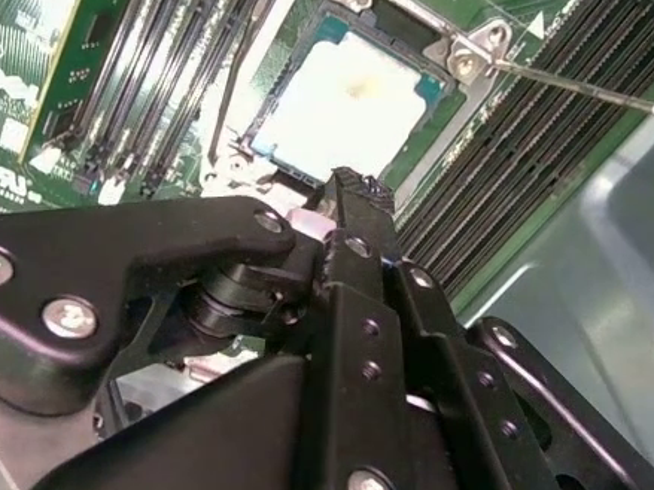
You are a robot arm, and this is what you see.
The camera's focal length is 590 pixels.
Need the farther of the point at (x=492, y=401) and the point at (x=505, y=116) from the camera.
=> The point at (x=505, y=116).
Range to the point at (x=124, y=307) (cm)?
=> I'd say 7.5 cm.
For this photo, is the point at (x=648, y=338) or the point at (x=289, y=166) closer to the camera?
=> The point at (x=648, y=338) sits closer.
